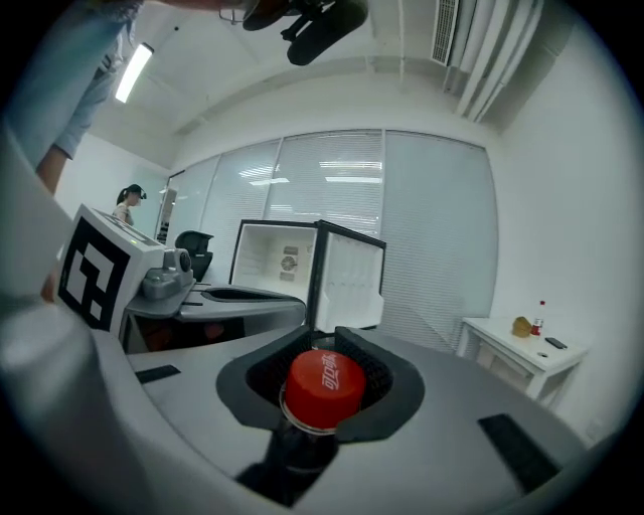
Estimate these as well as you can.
Please report the distance between the lens and the point at 408,203. (Unit: centimeters) Return JSON.
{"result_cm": 109.4}
Please give distance of the point at 260,252 from the point at 310,311. (Unit: centimeters) Return JSON.
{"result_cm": 47.5}
Estimate depth: the point at 260,252. (Unit: centimeters) Return JSON.
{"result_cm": 81.8}
What's the range from the camera to the point at 379,258? (Unit: centimeters) Return JSON.
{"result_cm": 73.7}
The point at 328,276 is how far from the camera? (Unit: centimeters) Return JSON.
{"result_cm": 56.5}
Which sits closer to the camera, the point at 310,311 or the point at 276,233, in this frame? Return JSON.
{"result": "point at 310,311"}
